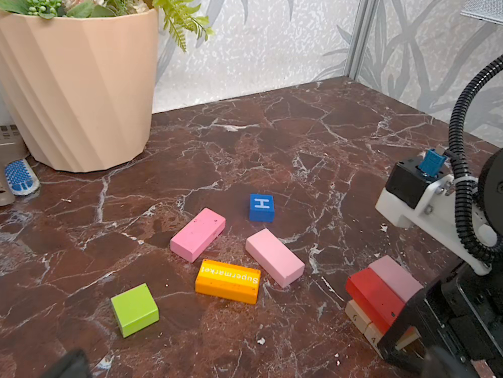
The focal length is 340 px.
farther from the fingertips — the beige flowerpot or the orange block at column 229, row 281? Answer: the beige flowerpot
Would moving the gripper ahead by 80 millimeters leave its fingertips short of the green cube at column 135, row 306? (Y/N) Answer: Y
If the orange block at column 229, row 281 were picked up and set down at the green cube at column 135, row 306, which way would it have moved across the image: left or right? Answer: left
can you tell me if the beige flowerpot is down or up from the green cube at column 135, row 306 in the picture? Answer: up
